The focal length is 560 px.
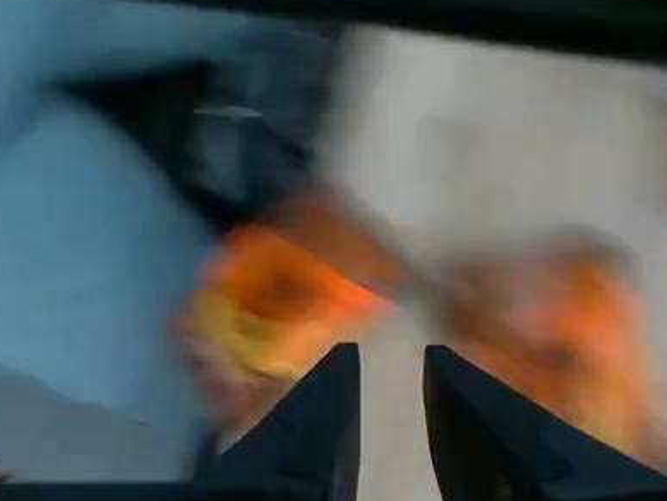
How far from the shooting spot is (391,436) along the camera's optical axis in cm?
23.8

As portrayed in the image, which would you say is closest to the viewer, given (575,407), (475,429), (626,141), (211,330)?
(475,429)

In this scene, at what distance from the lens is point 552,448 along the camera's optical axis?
64 mm

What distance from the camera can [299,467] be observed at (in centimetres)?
6.0

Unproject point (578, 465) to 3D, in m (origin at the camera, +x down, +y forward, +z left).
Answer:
(0.024, 0.059, -0.027)

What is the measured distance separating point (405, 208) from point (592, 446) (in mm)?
203

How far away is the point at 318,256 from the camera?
270 millimetres

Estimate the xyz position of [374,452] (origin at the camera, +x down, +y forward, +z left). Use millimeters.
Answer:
(88, 240, -18)

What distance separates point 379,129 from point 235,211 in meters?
0.09

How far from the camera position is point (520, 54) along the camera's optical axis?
0.851 feet

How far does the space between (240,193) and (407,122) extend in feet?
0.31

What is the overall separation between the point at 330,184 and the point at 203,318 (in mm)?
96

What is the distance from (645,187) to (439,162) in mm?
87

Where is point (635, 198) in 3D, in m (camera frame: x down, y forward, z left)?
(-0.021, 0.224, -0.123)

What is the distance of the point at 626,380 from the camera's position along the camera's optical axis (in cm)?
20.0

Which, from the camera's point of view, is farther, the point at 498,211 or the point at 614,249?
the point at 498,211

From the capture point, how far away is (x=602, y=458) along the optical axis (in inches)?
2.39

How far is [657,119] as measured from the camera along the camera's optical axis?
228mm

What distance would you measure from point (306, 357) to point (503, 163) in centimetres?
12.7

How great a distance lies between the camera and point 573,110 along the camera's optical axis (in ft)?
0.80

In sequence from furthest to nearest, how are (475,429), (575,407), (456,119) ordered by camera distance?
1. (456,119)
2. (575,407)
3. (475,429)

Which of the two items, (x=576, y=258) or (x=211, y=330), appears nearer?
(x=576, y=258)

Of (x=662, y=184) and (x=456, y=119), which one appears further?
(x=456, y=119)
